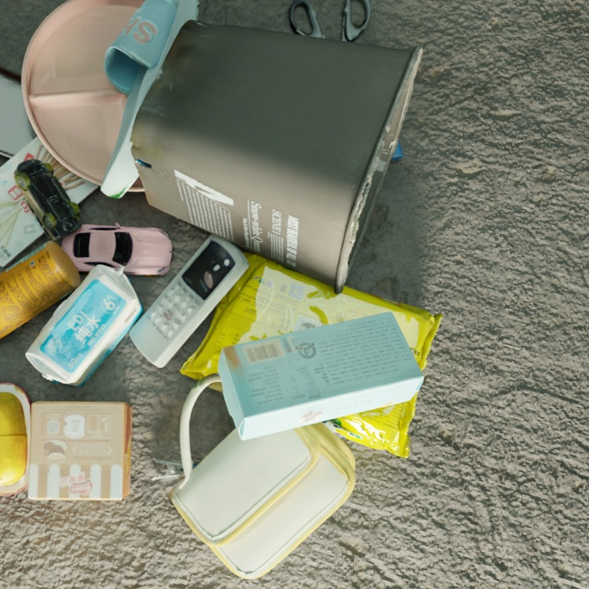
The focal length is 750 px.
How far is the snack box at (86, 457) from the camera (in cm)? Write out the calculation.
Edges: (28, 450), (130, 450)
Real size ≈ 10.4 cm
Size in the image = 130 - 28 = 102 px
Depth = focal length · real size / size in the image = 750 · 10.4 / 102 = 76.5 cm
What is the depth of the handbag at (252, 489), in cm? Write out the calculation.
Edges: (191, 388), (324, 521)
Real size ≈ 18.4 cm
Size in the image = √((324 - 191)² + (521 - 388)²) = 188 px
Depth = focal length · real size / size in the image = 750 · 18.4 / 188 = 73.4 cm
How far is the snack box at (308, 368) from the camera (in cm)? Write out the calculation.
Edges: (223, 397), (411, 351)
Real size ≈ 17.9 cm
Size in the image = √((411 - 223)² + (397 - 351)²) = 194 px
Depth = focal length · real size / size in the image = 750 · 17.9 / 194 = 69.2 cm
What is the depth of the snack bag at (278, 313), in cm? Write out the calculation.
Edges: (180, 369), (409, 443)
Real size ≈ 25.0 cm
Size in the image = √((409 - 180)² + (443 - 369)²) = 241 px
Depth = focal length · real size / size in the image = 750 · 25.0 / 241 = 77.8 cm
